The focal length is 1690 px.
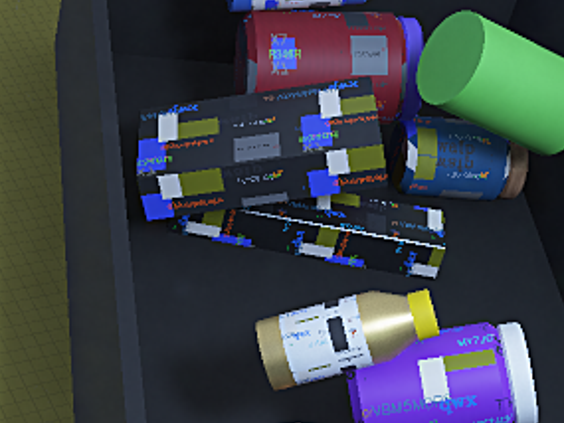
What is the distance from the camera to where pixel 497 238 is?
1.369 meters

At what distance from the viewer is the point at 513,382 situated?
1.060 meters

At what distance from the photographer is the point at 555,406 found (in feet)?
4.061

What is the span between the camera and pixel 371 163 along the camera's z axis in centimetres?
122.5

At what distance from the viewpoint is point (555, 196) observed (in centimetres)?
135.5

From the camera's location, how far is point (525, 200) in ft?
4.637

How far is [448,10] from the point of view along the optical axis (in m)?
1.463

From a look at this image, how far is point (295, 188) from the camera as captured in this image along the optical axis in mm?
1236

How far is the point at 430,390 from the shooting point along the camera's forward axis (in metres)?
1.060
